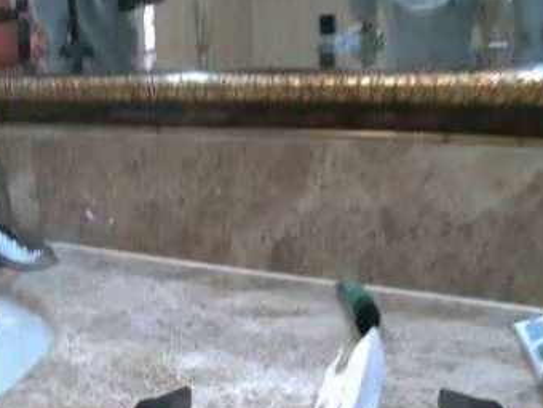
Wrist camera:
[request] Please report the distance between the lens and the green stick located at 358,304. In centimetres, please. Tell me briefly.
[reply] The green stick located at 358,304 is at a depth of 48.9 centimetres.
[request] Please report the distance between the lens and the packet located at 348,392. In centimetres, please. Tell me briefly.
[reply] The packet located at 348,392 is at a depth of 33.1 centimetres.
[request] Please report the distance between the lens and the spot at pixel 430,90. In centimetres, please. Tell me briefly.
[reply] The spot at pixel 430,90 is at a depth of 51.8 centimetres.
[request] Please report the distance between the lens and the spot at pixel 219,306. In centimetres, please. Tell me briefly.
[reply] The spot at pixel 219,306 is at a depth of 55.5 centimetres.
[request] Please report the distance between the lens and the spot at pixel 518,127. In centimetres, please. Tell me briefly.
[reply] The spot at pixel 518,127 is at a depth of 50.1 centimetres.
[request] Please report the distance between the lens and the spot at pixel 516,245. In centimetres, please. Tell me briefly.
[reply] The spot at pixel 516,245 is at a depth of 51.8 centimetres.
